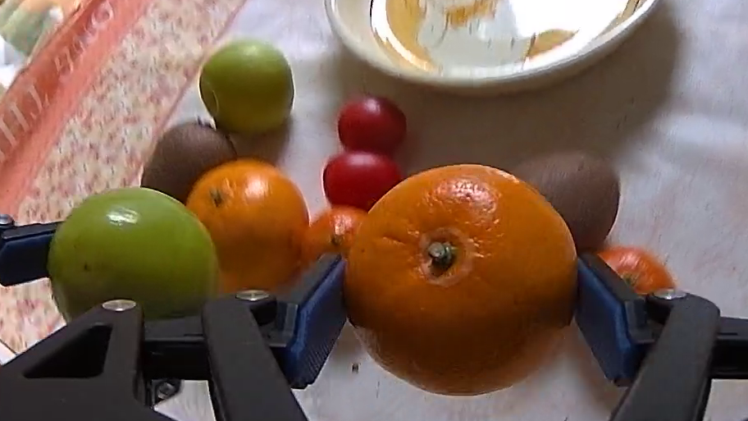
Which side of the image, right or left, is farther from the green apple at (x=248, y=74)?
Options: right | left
right
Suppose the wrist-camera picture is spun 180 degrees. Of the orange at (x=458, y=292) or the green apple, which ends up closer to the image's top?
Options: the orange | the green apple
the orange
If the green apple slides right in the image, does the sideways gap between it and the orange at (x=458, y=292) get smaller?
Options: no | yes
yes
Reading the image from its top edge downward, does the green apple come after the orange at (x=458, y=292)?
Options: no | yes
no
